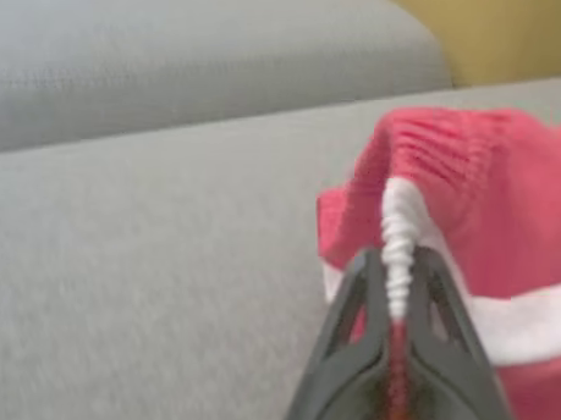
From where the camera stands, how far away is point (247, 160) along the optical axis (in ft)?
1.158

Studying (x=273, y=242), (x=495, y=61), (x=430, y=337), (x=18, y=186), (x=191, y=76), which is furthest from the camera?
(x=495, y=61)

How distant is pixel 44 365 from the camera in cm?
22.2

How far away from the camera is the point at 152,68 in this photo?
22.23 inches

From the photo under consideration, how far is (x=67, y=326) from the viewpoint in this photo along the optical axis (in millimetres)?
237

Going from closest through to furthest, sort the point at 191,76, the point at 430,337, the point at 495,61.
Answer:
the point at 430,337
the point at 191,76
the point at 495,61

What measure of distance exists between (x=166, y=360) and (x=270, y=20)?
487mm

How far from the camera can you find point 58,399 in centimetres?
21.0

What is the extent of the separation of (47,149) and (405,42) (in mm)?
467

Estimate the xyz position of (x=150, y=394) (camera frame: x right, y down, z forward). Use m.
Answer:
(-0.043, 0.063, 0.212)

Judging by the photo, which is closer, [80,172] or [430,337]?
[430,337]

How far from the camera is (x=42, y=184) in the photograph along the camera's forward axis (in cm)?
32.5

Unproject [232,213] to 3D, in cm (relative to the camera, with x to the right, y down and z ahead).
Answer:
(-2.2, 0.2, 30.3)

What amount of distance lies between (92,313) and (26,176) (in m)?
0.122

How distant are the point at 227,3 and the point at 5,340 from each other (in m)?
0.493

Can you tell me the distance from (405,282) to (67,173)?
277mm

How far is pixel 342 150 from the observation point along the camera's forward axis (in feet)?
1.206

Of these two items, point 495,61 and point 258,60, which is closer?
point 258,60

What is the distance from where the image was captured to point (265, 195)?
0.318 metres

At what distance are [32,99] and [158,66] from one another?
0.107 meters

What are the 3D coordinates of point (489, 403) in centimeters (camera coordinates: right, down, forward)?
(2.5, 2.4, 6.9)

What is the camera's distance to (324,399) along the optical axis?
0.243ft

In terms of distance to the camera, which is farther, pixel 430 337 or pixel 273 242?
pixel 273 242
